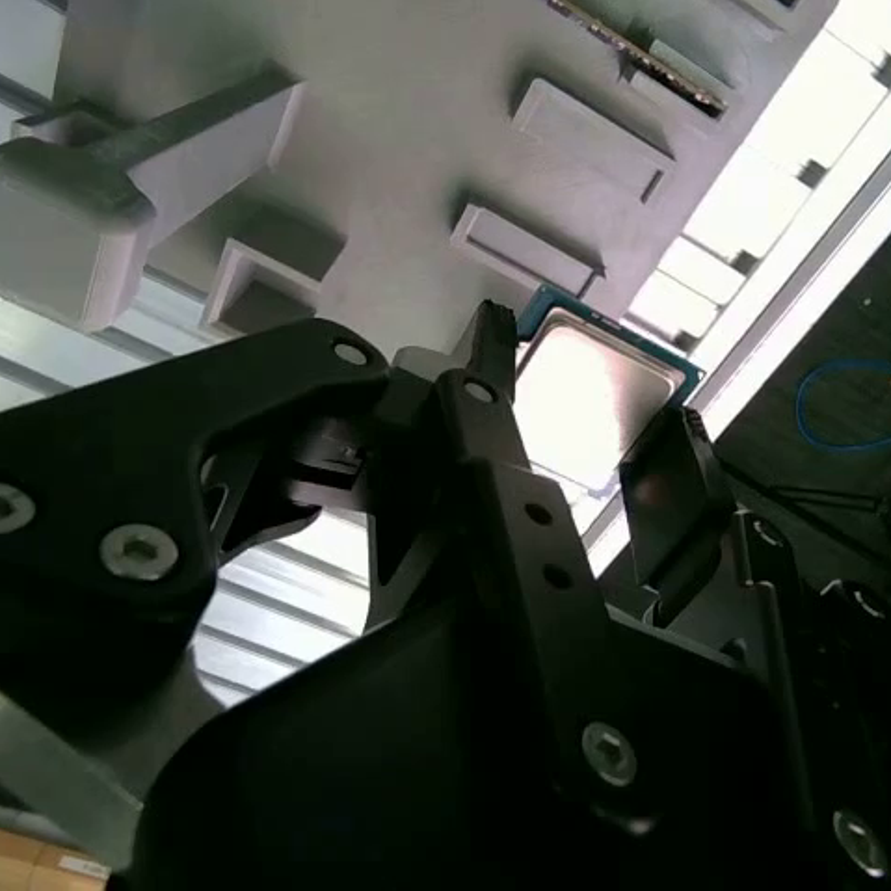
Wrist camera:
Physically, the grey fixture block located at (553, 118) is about 0.055 m in length.
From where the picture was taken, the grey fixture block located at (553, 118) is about 0.247 m away.
